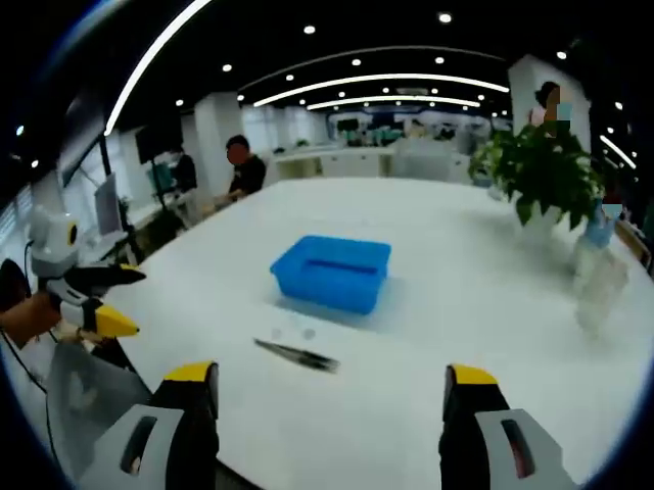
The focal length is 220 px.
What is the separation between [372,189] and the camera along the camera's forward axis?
0.849 metres

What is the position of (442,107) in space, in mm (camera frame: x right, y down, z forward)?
(2604, -3515, 3562)

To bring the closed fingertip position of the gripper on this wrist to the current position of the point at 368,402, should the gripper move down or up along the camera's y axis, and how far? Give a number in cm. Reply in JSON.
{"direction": "down", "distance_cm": 9.1}

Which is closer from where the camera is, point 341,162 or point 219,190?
point 341,162

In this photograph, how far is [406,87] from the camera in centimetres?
340.6

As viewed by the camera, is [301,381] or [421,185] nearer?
[301,381]

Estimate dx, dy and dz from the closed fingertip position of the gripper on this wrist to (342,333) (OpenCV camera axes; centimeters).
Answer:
(1.3, 3.7, 15.4)

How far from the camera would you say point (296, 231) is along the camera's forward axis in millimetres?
576

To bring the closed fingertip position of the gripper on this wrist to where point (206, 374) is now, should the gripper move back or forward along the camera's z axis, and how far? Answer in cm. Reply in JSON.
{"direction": "back", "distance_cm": 4.7}

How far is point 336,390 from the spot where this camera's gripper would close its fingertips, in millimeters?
118

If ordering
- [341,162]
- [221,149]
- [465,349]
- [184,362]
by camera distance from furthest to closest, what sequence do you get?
[221,149], [341,162], [184,362], [465,349]

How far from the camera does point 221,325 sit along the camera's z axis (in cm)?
31.0

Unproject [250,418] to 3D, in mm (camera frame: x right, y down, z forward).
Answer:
(-88, 176, 181)

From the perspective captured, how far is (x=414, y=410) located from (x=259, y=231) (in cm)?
58.5

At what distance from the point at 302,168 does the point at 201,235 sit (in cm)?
312.7

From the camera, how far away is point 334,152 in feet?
8.179

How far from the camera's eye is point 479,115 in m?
3.250

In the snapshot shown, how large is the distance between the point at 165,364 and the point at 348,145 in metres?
5.110

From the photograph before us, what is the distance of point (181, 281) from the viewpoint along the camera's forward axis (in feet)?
1.422

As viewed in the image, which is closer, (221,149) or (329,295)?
(329,295)

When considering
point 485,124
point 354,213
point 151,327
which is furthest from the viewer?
point 485,124

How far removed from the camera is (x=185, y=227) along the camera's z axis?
1903 mm

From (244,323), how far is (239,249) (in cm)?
27.1

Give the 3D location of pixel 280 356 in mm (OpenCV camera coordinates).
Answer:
(-64, 126, 255)

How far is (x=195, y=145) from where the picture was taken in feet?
10.610

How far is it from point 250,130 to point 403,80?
3.589m

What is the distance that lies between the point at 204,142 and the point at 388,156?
10.048 feet
